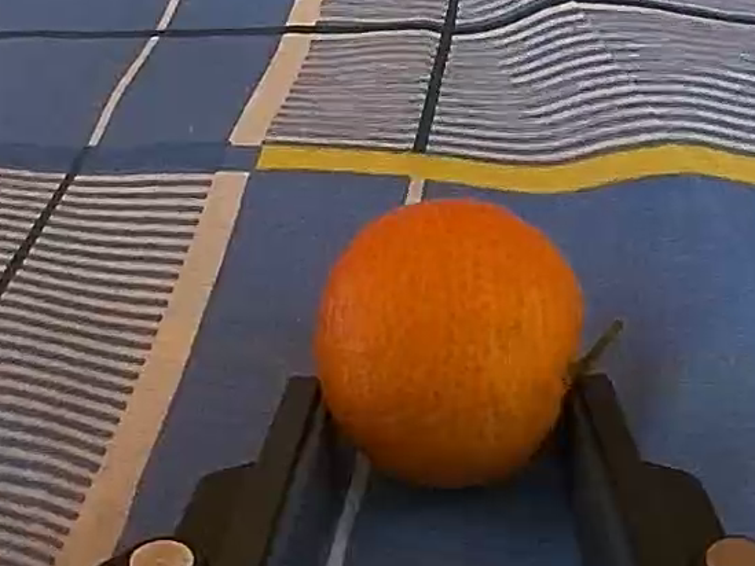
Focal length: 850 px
What gripper opening do I need for the orange located at column 451, row 316?
1. 1 centimeter 2. 2 centimeters 3. 3 centimeters
3

How far from the camera would you say the orange located at column 451, row 316 is?
1. 22 centimeters 2. 46 centimeters 3. 10 centimeters 4. 96 centimeters
3

